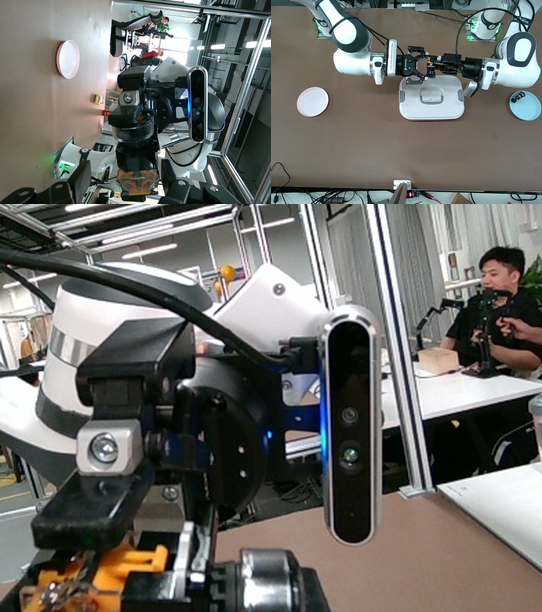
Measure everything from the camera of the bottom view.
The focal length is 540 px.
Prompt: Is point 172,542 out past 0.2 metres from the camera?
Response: no

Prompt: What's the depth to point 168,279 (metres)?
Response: 0.253 metres

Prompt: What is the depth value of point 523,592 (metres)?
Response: 0.872 metres

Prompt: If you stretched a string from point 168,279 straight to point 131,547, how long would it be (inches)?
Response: 6.0 inches

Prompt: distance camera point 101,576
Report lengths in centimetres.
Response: 12.4 centimetres

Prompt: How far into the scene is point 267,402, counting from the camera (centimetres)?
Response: 24.1 centimetres

